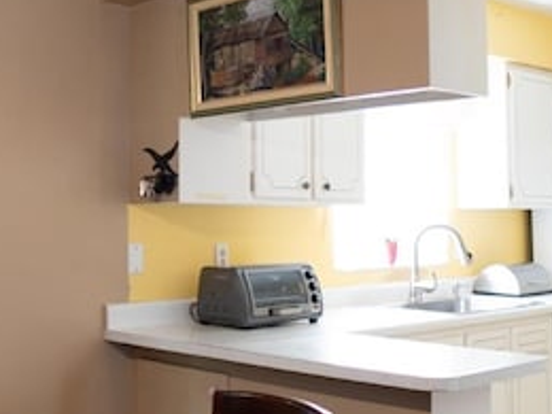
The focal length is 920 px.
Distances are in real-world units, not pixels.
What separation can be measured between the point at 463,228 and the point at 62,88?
8.69ft

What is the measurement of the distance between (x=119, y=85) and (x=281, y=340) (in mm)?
1177

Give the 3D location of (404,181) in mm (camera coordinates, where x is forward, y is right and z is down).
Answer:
(4820, 657, -136)

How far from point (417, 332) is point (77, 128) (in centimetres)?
156

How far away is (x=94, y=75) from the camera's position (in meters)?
3.43

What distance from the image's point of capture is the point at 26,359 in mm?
3198

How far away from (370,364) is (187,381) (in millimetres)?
890

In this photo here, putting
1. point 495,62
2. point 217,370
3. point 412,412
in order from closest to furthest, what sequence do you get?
1. point 412,412
2. point 217,370
3. point 495,62

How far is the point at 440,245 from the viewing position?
506 cm

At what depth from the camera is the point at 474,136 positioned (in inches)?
198

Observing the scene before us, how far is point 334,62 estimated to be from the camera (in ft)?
9.20

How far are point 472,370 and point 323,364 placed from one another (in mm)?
406

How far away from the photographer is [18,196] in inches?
125

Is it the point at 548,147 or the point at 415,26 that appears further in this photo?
the point at 548,147

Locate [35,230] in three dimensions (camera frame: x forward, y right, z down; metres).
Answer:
(3.22, -0.86, 0.08)

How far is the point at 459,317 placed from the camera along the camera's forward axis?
3971 mm

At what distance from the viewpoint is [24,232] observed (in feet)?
10.5

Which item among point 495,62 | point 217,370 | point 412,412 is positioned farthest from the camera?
point 495,62

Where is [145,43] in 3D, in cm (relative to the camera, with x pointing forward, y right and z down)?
(348, -51, -63)

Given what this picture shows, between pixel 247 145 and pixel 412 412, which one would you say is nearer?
pixel 412 412

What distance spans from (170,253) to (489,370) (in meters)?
1.53

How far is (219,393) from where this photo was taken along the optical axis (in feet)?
6.69

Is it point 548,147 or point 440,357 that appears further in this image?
point 548,147
